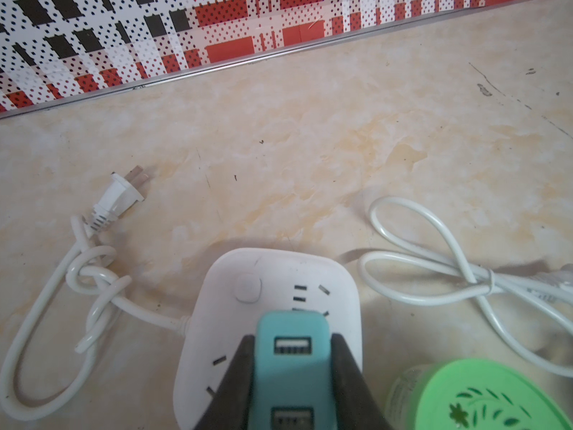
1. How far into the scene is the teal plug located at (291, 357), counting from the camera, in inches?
~3.1 inches
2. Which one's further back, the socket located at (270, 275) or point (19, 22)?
point (19, 22)
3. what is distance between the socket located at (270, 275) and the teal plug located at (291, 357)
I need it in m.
~0.068 metres
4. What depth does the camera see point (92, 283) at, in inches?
~7.2 inches
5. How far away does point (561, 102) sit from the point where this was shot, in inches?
~10.1 inches
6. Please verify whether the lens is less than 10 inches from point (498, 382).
yes
